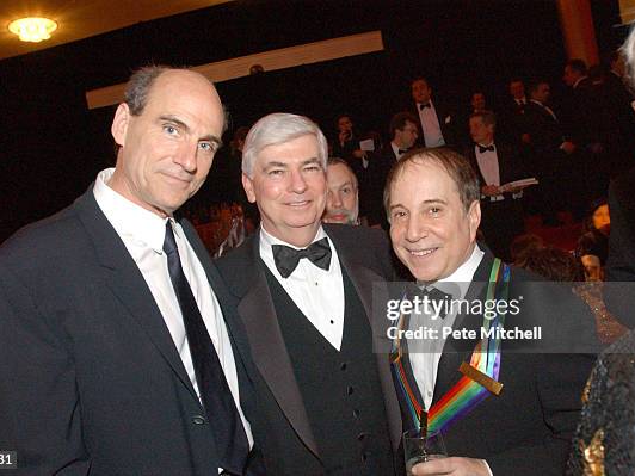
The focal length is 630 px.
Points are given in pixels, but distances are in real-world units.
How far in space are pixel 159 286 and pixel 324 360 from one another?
730 millimetres

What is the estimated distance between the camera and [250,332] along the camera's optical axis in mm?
2318

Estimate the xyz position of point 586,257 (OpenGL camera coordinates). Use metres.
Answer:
(1.89, -0.13, -4.47)

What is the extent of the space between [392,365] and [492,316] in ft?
1.55

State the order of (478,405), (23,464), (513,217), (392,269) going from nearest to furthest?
(23,464)
(478,405)
(392,269)
(513,217)

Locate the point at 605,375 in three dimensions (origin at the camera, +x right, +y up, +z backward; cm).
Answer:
(39, -19, -86)

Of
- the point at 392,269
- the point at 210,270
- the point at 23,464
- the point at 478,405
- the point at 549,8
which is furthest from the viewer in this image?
the point at 549,8

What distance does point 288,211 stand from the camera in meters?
2.50

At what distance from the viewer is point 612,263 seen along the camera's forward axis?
2.63 metres

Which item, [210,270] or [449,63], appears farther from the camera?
[449,63]

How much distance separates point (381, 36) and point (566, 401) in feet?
39.3

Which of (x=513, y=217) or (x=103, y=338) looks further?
(x=513, y=217)

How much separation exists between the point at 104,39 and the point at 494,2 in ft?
25.7

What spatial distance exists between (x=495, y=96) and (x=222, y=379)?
1175 centimetres

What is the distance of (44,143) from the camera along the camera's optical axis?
1312 cm

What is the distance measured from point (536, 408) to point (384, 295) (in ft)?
2.61

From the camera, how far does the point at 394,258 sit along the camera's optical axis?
2.83 m

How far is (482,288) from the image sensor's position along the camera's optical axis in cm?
206

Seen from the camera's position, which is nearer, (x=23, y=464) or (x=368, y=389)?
(x=23, y=464)

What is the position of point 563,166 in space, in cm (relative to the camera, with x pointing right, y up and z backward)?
(309, 90, -797)

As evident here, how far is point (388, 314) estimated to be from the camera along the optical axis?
2.43 metres

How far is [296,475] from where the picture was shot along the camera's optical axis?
2263mm

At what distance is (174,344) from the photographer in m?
1.86
